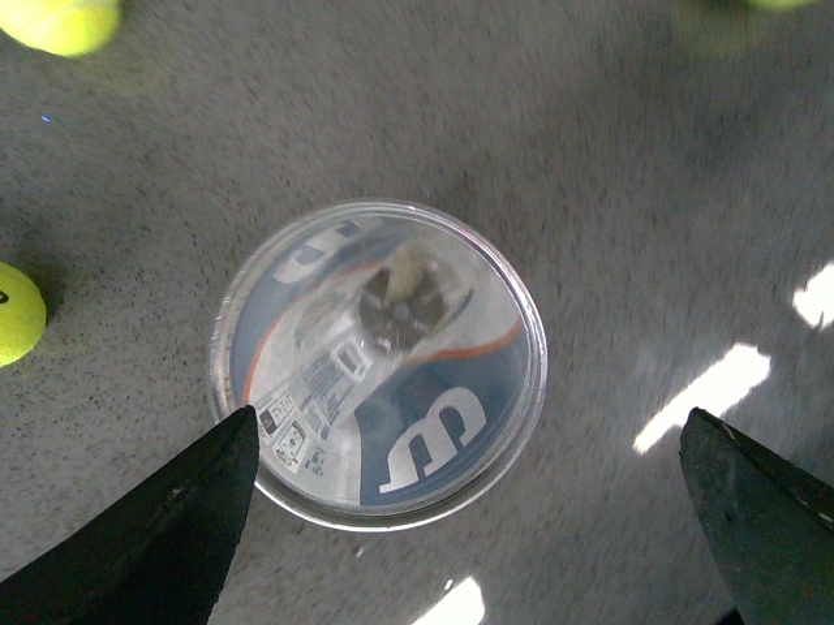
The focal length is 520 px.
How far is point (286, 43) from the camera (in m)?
0.323
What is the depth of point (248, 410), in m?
0.097
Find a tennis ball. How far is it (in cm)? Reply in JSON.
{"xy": [21, 302], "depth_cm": 29.5}
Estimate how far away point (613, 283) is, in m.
0.328
